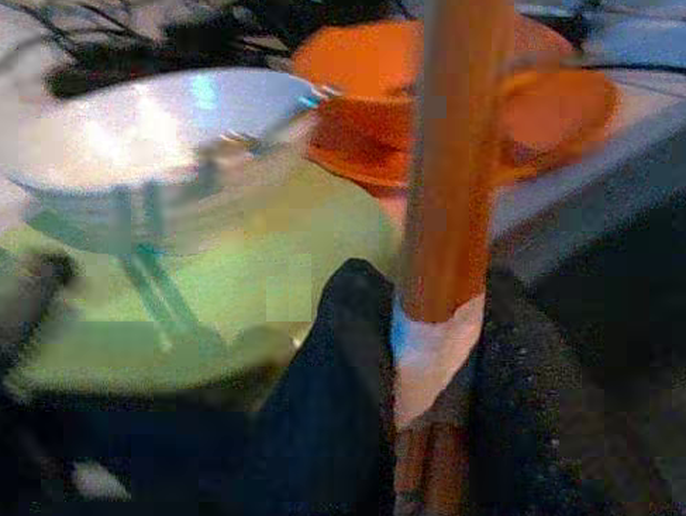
Prompt: What's the depth to point (517,157)? Round it.
Response: 34 cm

Prompt: Estimate depth: point (435,233). Round it.
Response: 7 cm

Prompt: Hey, which is nearer the camera, point (603,127) or point (307,224)?
Response: point (307,224)

Prompt: I'd like the distance from the camera to point (0,4). Round it.
Response: 63 cm

Prompt: How far away from the viewer does point (641,37) sit? Round it.
Response: 44 cm

Prompt: I need to know: is point (111,126) over 50 cm from the camera?
Response: no

